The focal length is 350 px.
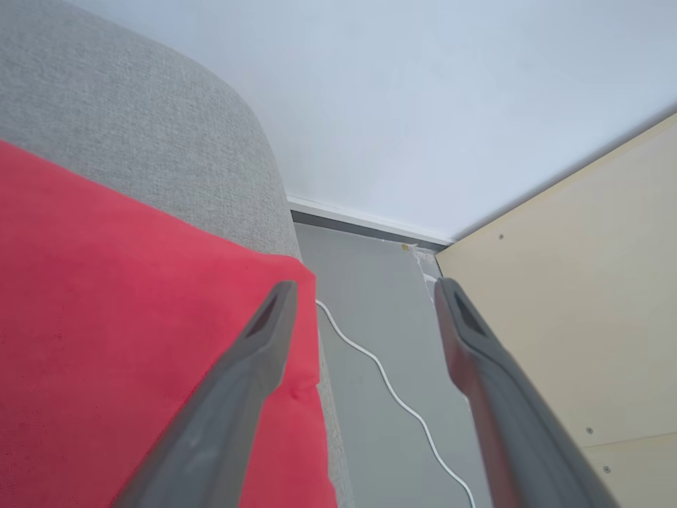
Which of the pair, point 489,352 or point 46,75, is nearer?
point 489,352

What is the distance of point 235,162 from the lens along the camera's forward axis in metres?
0.280

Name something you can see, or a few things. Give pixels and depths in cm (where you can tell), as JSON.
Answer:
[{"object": "white cable", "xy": [386, 381]}, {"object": "pale wooden panel", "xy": [631, 282], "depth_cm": 61.0}, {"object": "white wall", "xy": [455, 106], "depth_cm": 55.3}]

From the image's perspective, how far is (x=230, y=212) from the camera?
0.248m

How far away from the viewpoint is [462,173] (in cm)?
69.4

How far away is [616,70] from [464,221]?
42.5cm

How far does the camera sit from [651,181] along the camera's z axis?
61.3 cm

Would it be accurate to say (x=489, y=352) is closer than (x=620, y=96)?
Yes

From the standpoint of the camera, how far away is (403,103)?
0.536 m

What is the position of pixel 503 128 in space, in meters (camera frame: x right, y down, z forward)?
(0.295, -0.225, 0.603)

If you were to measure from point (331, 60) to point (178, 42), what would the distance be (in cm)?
17.2

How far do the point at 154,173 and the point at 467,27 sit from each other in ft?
1.435

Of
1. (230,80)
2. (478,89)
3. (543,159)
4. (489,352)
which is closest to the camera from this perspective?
(489,352)

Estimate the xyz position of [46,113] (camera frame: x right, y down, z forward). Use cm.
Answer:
(-15.1, -7.2, 19.7)

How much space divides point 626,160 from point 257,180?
2.503 feet

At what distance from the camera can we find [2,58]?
19.7 centimetres

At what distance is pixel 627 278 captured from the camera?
61.7 centimetres

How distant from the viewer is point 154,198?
21.3cm
